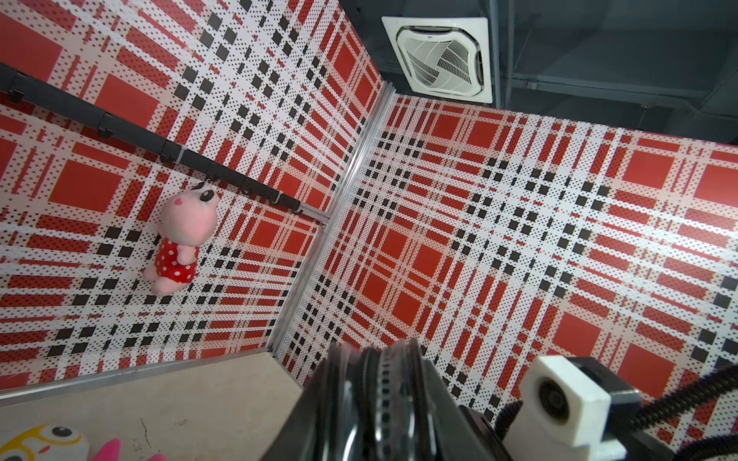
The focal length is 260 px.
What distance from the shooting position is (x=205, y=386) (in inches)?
23.92

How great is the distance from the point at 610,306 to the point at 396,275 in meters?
0.49

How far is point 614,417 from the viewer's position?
0.13 m

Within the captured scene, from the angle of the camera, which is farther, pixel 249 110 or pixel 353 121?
pixel 353 121

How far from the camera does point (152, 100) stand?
1.469 ft

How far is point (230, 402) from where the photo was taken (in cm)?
59.8

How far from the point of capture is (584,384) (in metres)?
0.14

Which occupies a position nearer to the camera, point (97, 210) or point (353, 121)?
point (97, 210)

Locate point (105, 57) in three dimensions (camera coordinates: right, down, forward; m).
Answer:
(-0.402, -0.240, 0.389)

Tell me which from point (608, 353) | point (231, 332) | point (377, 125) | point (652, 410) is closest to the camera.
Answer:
point (652, 410)

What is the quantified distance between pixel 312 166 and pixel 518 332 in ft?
2.24

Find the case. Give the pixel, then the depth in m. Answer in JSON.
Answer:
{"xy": [379, 403], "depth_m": 0.064}

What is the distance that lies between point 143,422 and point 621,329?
934 mm

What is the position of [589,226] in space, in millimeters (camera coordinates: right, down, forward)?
(486, -4, 582)

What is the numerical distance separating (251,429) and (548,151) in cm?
92.2

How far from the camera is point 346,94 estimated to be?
790 millimetres

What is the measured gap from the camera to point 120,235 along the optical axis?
0.49m

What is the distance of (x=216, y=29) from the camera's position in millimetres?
480
